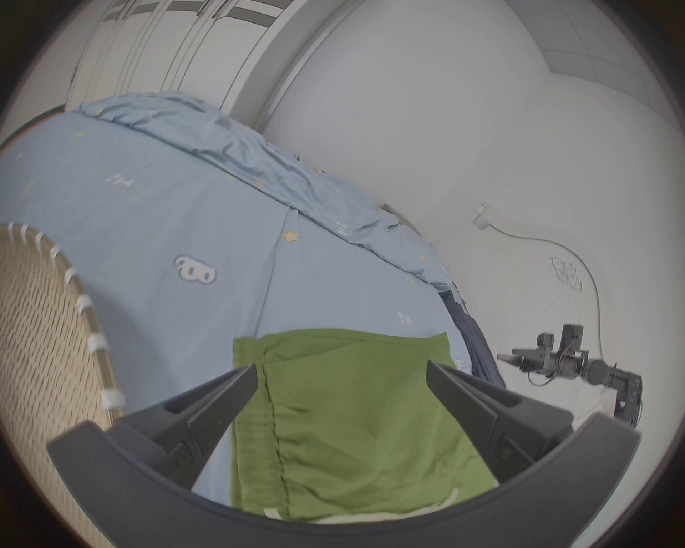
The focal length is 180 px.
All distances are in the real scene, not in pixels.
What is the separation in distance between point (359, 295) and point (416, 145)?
58.59 inches

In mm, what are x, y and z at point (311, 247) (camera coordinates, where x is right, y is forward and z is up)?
(-60, 361, 54)

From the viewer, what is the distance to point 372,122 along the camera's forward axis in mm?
1104

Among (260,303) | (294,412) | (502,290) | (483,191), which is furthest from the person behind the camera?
(483,191)

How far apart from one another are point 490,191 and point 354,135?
108.1 cm

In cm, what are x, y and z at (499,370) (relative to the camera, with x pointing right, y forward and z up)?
(73.5, 64.0, -44.8)

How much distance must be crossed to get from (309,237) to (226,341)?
270 millimetres

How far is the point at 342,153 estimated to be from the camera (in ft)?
4.055

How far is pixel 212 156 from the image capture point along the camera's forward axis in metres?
0.331

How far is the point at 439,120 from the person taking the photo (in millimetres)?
1088

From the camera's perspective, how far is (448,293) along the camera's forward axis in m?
0.691

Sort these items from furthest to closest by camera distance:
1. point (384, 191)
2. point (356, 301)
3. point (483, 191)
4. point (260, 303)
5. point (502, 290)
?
point (384, 191), point (483, 191), point (502, 290), point (356, 301), point (260, 303)

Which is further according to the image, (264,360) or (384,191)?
(384,191)

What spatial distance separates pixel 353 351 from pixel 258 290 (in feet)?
0.469

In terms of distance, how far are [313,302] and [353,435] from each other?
17.6cm

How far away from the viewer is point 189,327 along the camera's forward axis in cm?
13.8

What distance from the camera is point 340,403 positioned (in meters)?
0.168

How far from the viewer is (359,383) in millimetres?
200

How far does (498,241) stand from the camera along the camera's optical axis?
2.980 ft

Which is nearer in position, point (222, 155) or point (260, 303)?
point (260, 303)

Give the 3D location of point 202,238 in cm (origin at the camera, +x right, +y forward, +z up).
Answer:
(-18.5, 20.8, 4.8)

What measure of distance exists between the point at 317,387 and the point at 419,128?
5.558ft

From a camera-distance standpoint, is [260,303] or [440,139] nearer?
[260,303]
